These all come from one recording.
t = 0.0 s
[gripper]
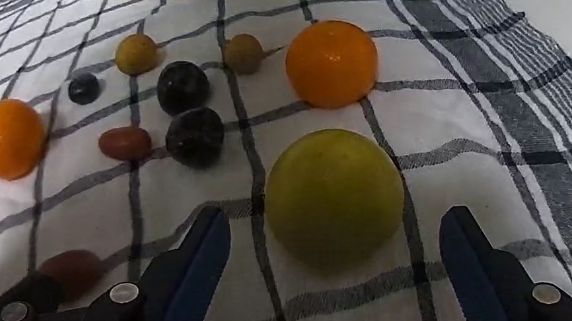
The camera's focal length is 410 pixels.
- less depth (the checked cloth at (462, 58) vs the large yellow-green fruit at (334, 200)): large yellow-green fruit
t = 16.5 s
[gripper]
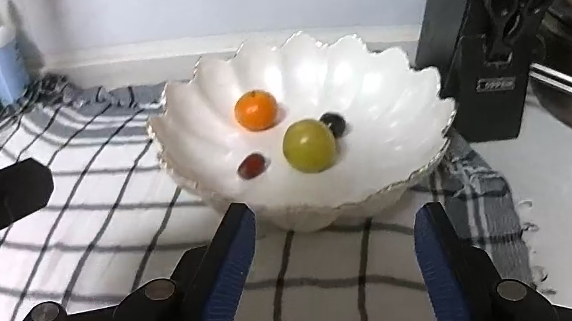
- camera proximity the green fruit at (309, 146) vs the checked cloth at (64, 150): green fruit
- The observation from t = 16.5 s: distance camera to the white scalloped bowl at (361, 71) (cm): 46.3
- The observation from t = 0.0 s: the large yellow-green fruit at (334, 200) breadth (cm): 4.6
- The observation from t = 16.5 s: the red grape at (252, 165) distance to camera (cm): 36.3
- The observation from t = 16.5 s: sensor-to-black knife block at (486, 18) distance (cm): 34.3
